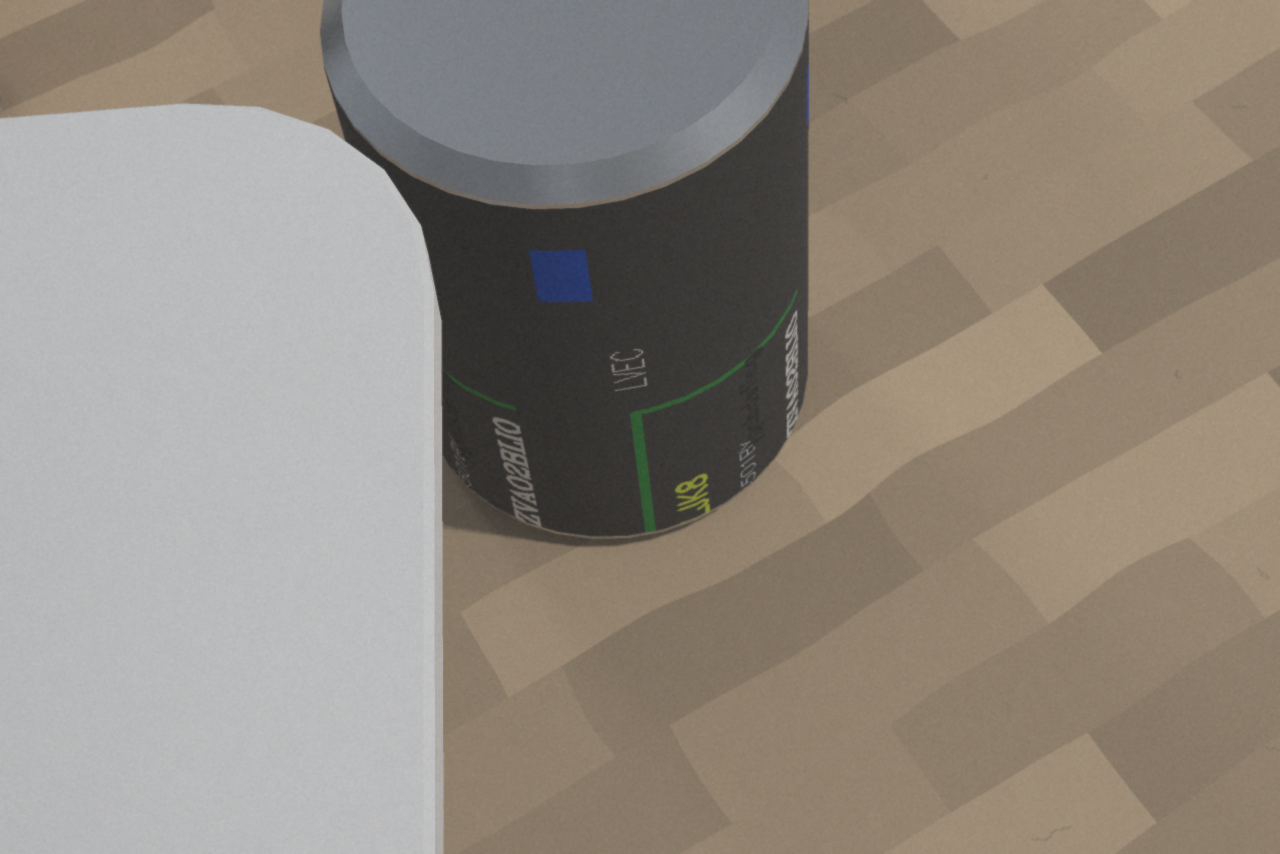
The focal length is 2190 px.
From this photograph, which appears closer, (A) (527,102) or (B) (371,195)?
(B) (371,195)

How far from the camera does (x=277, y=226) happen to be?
0.253 m

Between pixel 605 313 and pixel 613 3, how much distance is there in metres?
0.047

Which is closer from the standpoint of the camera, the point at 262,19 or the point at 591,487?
the point at 591,487

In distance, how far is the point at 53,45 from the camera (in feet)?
1.555

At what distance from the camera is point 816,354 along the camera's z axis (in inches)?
16.58

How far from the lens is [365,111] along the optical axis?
12.59 inches

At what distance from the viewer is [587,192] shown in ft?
1.020

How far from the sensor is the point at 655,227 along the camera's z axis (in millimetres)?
320

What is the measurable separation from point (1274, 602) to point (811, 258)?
111mm

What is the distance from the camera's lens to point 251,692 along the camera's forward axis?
0.223 m

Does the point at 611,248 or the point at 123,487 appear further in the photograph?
the point at 611,248

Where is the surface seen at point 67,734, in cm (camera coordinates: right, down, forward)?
(-5.8, 3.1, 22.2)

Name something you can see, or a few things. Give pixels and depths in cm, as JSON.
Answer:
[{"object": "can", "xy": [598, 238], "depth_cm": 31.9}]

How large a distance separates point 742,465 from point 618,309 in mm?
67

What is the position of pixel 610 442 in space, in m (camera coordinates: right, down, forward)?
(-0.005, 0.003, 0.369)

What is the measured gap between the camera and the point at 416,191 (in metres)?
0.320

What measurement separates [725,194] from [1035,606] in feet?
0.364
